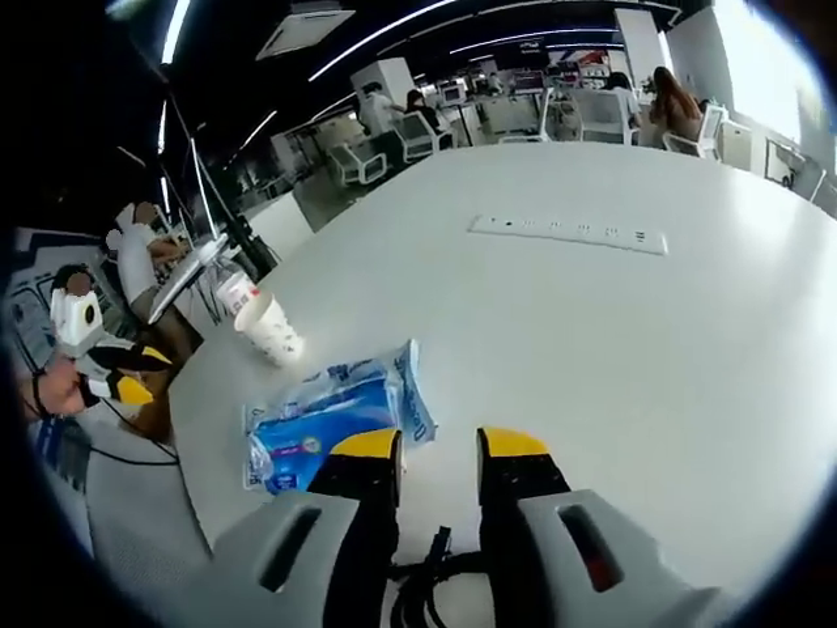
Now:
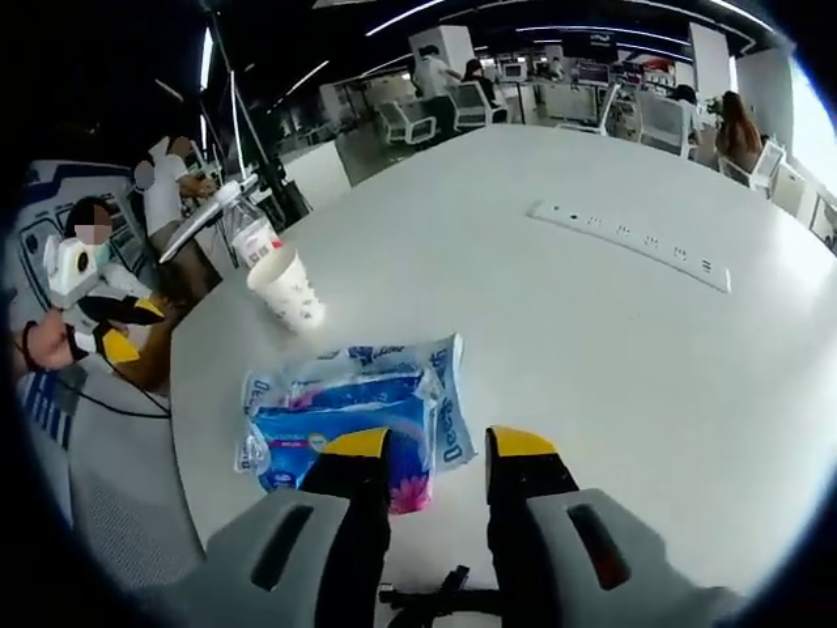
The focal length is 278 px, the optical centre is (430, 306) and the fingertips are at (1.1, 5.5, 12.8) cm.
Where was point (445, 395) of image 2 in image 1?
[407, 387]
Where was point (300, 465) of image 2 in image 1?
[299, 466]
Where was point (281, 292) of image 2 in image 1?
[265, 330]
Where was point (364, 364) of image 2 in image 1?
[342, 379]
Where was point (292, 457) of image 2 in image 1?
[292, 461]
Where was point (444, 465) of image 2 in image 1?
[413, 443]
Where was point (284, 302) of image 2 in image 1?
[268, 339]
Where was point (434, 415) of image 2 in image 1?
[394, 397]
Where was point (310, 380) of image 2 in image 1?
[298, 400]
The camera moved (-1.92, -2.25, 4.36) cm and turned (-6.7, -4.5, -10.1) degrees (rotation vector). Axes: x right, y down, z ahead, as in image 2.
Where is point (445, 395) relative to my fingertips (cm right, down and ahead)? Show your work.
Match in image 1: (407, 387)
Lens distortion: small
Corrected for the turn = (407, 387) rotated by (6.7, 4.5, 10.1) degrees = (419, 349)
Disparity in y = 349 - 395 = -46 px
Pixels from centre = 349 - 306 = 43 px
Depth = (focal length * move down - pixels from centre * move ahead) / disparity = (278 * (-2.25) - 43 * 4.36) / (-46) = (-625.5 - 187.48) / (-46) = -812.98 / (-46) = 17.7 cm
Right of the camera: about 1.0 cm
Down from the camera: about 5.9 cm
Offset = (right, down, depth) - fingertips = (1.0, 5.9, 17.7) - (1.1, 5.5, 12.8) = (-0.1, 0.4, 4.9) cm
Would the fingertips close on that exact spot? no
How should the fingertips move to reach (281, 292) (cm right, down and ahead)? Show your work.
Match in image 1: (265, 330)
Lens distortion: large, but it mostly cancels out here
Corrected for the turn = (265, 330) rotated by (6.7, 4.5, 10.1) degrees = (294, 271)
Disparity in y = 271 - 292 = -21 px
Pixels from centre = 271 - 306 = -35 px
Depth = (focal length * move down - pixels from centre * move ahead) / disparity = (278 * (-2.25) - (-35) * 4.36) / (-21) = (-625.5 - (-152.6)) / (-21) = -472.9 / (-21) = 22.5 cm
Right of the camera: about -13.4 cm
Down from the camera: about -1.2 cm
Offset = (right, down, depth) - fingertips = (-13.4, -1.2, 22.5) - (1.1, 5.5, 12.8) = (-14.5, -6.7, 9.7) cm
Would the fingertips close on that exact spot? no
